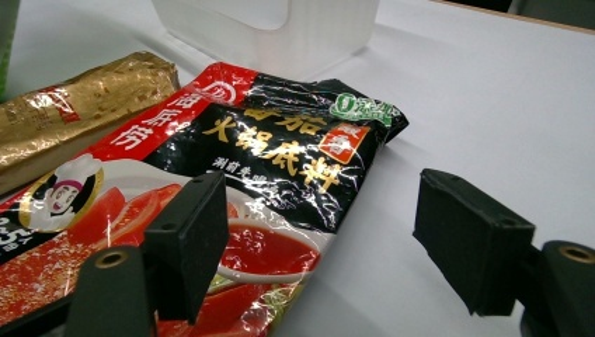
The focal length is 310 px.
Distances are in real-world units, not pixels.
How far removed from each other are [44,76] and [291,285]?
1.066 ft

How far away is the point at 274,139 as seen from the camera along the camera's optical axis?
0.15 meters

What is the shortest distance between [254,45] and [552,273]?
215mm

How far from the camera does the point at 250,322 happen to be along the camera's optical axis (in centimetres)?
10.5

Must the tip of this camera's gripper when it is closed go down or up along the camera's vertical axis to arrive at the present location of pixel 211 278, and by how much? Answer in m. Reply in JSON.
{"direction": "down", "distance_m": 0.023}

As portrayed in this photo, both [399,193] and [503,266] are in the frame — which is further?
[399,193]

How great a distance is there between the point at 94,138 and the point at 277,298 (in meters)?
0.17

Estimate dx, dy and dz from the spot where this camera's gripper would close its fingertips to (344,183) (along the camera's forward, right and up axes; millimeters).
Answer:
(30, 13, 0)

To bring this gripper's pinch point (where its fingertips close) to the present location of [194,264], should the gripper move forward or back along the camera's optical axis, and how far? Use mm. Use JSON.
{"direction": "back", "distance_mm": 42}

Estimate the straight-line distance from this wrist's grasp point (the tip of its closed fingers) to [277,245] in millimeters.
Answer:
31

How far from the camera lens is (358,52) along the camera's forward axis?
0.967 feet

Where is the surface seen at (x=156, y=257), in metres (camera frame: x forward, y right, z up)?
(0.066, -0.030, -0.019)

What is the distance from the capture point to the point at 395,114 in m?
0.18

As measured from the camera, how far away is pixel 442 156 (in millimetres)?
194

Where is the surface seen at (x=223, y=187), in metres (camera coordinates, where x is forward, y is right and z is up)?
(0.092, -0.022, -0.006)

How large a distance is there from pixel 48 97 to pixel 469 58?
0.34m

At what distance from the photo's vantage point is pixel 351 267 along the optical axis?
0.473 feet

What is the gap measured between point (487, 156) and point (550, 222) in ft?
0.17

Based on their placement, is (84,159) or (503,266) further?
(84,159)

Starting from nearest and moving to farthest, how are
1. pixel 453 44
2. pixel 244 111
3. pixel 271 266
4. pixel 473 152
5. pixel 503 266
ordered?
pixel 503 266
pixel 271 266
pixel 244 111
pixel 473 152
pixel 453 44

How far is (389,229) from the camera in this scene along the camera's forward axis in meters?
0.16

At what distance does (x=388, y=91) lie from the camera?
9.70 inches

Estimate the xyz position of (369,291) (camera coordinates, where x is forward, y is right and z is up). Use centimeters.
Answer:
(13.6, 3.3, -5.5)

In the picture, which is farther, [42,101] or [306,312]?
[42,101]

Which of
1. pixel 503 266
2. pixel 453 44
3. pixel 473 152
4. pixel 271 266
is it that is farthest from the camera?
pixel 453 44

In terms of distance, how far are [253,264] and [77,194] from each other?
9.2 cm

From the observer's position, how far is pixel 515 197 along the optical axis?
16.9 cm
